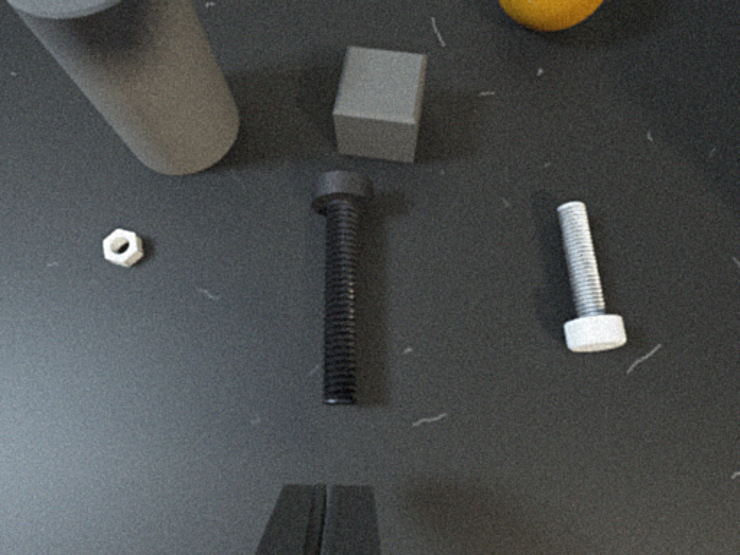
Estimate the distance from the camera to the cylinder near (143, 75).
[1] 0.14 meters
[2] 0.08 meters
1
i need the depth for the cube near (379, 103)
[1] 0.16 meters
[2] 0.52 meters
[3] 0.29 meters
1
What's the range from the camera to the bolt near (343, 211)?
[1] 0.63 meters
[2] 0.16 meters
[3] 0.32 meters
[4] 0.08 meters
2
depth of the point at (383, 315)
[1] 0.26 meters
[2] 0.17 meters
2
